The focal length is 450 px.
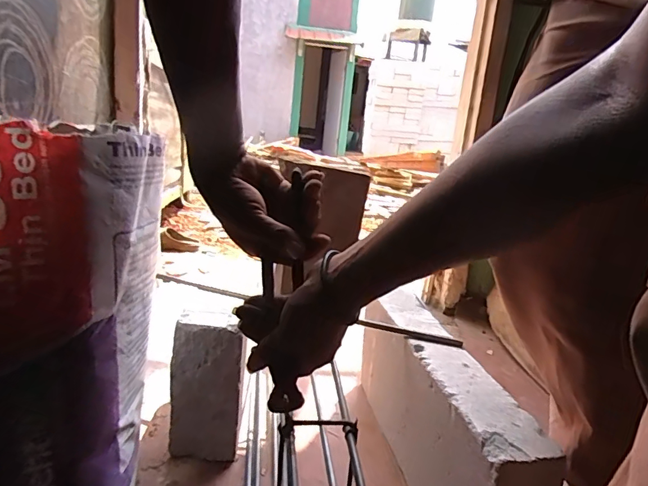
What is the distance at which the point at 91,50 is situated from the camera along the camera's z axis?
909 millimetres

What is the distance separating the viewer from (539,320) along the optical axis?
466 mm

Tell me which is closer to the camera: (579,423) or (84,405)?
(84,405)

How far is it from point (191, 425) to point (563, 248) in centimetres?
55.1

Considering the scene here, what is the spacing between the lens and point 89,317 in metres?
0.422

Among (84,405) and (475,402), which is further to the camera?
(475,402)

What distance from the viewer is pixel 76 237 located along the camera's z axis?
0.410 metres

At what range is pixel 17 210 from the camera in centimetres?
37.7

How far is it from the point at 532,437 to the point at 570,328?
11.6cm

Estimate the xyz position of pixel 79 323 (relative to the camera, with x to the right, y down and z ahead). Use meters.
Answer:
(-0.226, 0.075, 0.415)

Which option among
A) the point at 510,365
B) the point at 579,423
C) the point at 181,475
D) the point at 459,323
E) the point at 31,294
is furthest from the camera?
the point at 459,323

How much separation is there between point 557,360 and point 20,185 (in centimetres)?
53.4

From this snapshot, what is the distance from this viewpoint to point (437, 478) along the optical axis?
1.824 feet

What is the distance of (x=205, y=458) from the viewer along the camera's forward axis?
0.665m

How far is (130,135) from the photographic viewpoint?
447mm

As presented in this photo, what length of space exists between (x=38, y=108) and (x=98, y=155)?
40.4cm

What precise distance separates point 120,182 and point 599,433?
54.3 centimetres

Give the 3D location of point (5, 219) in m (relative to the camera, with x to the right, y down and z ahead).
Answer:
(-0.265, -0.020, 0.374)

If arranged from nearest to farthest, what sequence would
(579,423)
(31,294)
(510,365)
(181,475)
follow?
(31,294), (579,423), (181,475), (510,365)

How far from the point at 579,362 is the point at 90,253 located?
0.487 meters

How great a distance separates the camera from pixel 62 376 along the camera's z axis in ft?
1.372

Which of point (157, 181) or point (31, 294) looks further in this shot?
point (157, 181)

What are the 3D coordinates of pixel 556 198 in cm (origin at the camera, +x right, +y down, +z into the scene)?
(23.8, -4.5, 45.7)
